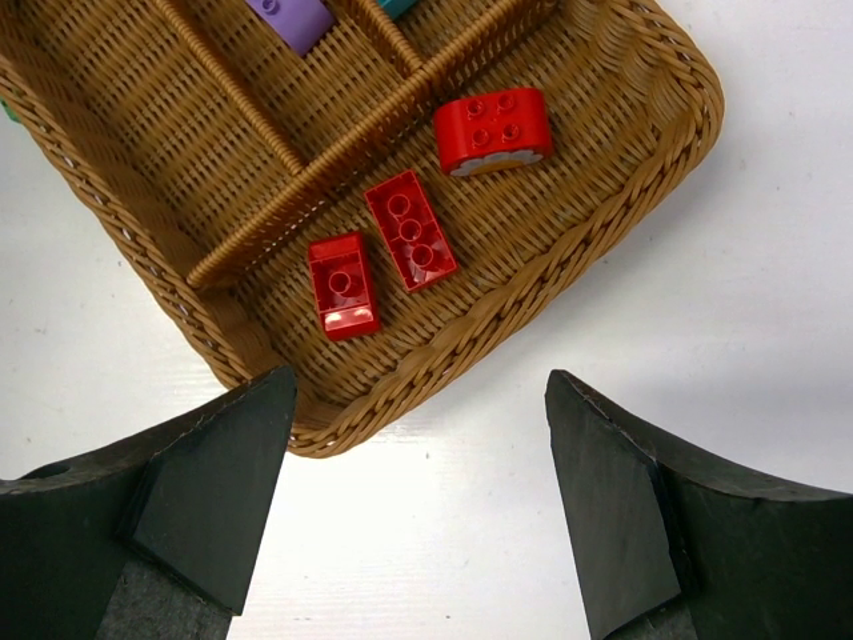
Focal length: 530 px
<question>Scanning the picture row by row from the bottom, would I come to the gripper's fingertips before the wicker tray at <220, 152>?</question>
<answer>yes</answer>
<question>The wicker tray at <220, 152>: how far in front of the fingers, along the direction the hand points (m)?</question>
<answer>0.213</answer>
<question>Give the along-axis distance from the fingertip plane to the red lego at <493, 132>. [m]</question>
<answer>0.171</answer>
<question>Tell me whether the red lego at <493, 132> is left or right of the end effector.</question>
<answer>right</answer>
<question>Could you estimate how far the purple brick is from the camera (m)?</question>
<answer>0.308</answer>
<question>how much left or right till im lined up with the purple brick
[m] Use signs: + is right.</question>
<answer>-0.079</answer>
